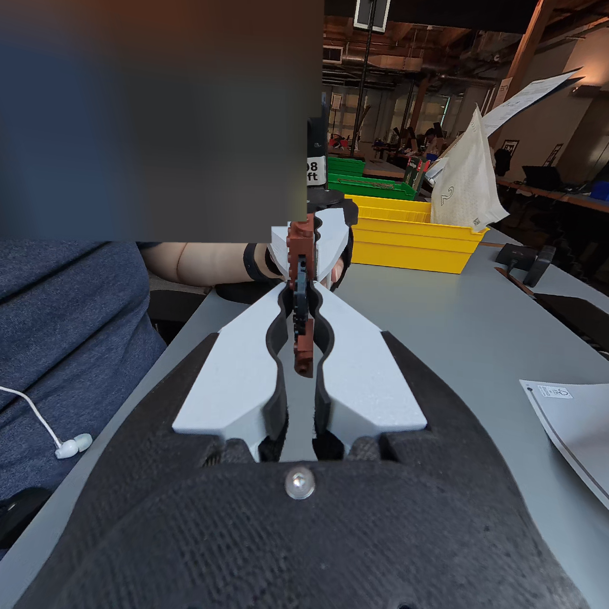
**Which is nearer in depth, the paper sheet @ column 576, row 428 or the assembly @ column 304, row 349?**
The nearer one is the assembly.

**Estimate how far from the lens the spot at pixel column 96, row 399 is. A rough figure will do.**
About 22 cm.

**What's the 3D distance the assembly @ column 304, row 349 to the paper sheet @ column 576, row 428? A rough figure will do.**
Estimated: 31 cm.

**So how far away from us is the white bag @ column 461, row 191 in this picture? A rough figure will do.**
It's 52 cm away.

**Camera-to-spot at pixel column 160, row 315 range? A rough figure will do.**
About 48 cm.

